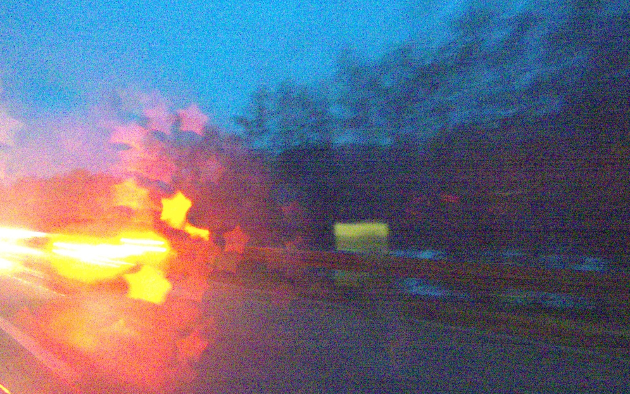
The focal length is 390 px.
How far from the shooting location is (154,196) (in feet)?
153

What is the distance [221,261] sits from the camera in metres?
9.16

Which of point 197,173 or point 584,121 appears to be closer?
point 584,121

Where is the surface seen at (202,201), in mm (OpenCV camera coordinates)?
(-11652, 496, 39682)

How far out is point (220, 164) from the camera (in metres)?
44.6

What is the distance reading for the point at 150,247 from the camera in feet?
21.2

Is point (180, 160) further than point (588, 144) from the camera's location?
Yes

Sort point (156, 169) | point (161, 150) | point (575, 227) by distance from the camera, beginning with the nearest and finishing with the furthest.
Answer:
point (575, 227) → point (161, 150) → point (156, 169)

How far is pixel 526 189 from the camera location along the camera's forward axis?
23283 millimetres

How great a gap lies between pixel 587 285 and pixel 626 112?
20.6m

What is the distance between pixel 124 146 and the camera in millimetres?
47319

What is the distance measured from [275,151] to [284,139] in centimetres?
417

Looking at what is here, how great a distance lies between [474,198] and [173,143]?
37.5 meters

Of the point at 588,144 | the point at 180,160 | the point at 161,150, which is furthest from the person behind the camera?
the point at 180,160

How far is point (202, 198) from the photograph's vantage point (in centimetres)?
4045

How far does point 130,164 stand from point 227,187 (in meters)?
15.9

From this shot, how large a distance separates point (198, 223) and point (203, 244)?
34.9 m

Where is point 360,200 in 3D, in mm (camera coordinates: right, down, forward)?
(3959, 301, 33769)

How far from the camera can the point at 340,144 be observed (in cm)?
3930

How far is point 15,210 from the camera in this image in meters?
78.0

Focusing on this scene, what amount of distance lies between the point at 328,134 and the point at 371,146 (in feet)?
14.8

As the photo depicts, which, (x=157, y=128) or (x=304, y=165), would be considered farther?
(x=157, y=128)

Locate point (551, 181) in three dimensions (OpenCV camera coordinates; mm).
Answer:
(13514, -836, 22267)
